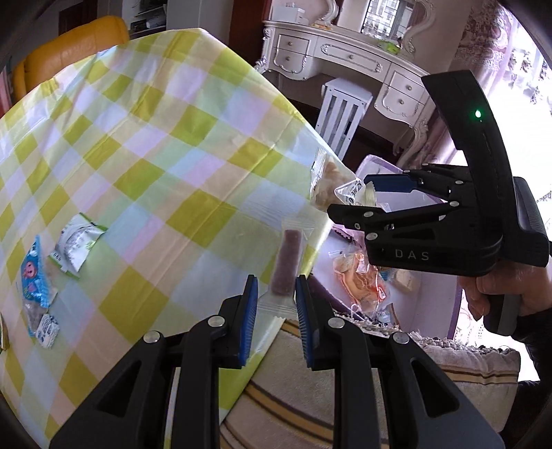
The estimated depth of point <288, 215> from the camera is 23 cm.
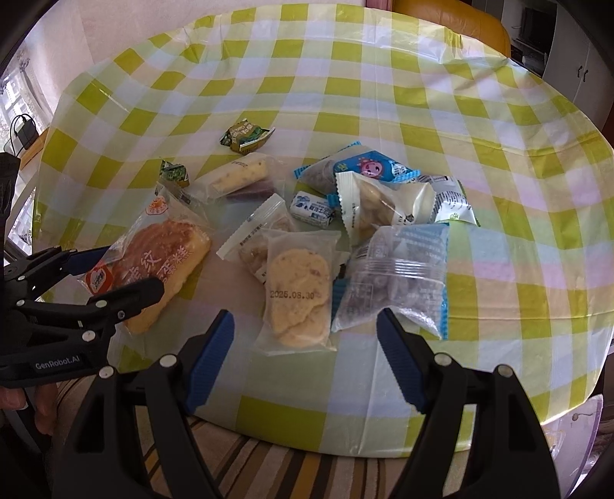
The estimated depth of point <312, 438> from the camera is 12 cm.
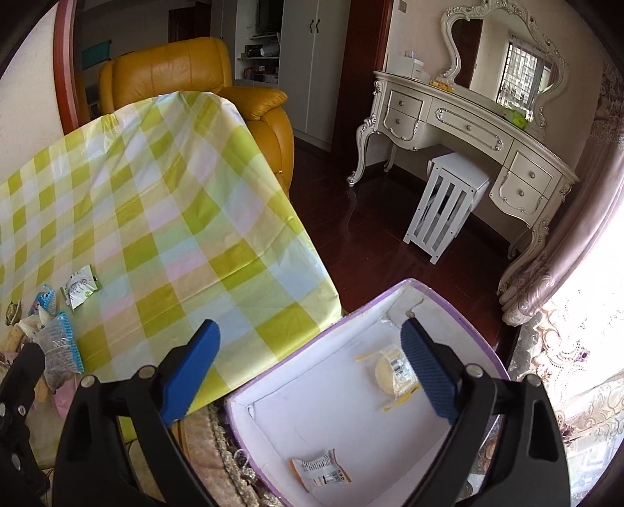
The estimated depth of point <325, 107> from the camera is 165 cm.
